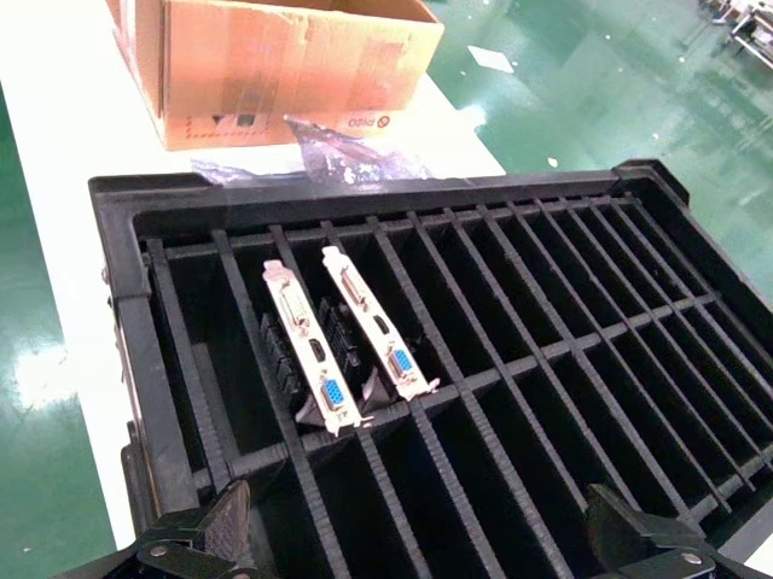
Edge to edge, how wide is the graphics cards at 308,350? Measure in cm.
For the graphics cards at 308,350, the width is 1.8 cm.

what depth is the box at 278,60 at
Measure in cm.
The camera is separated from the box at 278,60 by 47.1 cm.

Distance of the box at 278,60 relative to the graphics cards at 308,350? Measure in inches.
The straight-line distance between the graphics cards at 308,350 and the box at 278,60 is 13.7 in.

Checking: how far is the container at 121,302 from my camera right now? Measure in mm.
From the lens, the container at 121,302 is about 232 mm away.

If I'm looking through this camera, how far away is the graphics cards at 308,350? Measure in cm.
The graphics cards at 308,350 lies at roughly 25.2 cm from the camera.

